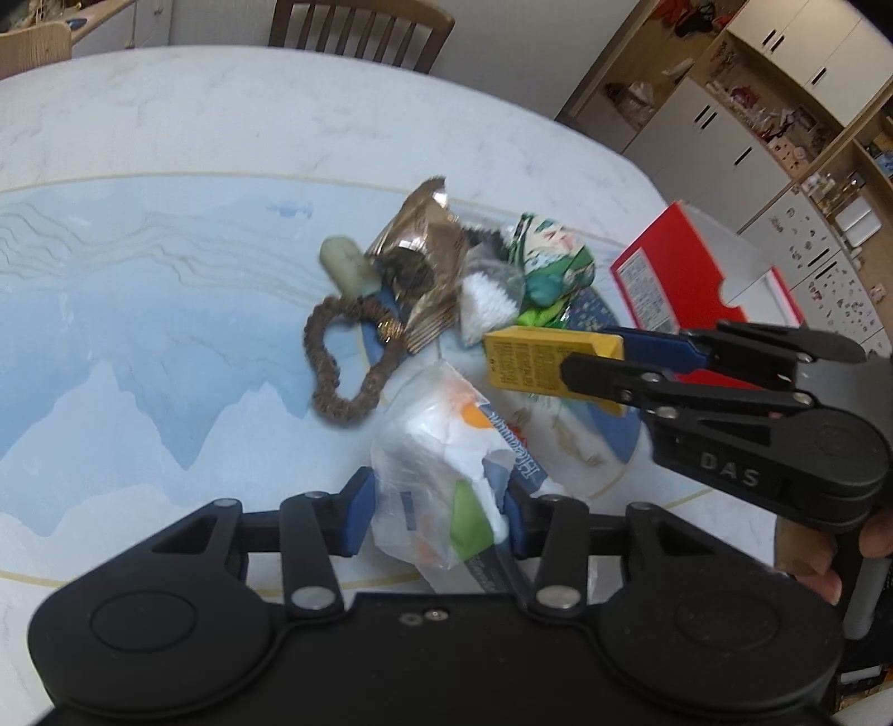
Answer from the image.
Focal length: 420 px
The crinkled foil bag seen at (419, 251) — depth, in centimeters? 22.9 cm
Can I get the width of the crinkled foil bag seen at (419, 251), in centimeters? 5.8 cm
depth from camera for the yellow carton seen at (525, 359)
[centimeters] 21.1 cm
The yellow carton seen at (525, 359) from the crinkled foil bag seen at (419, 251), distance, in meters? 0.085 m
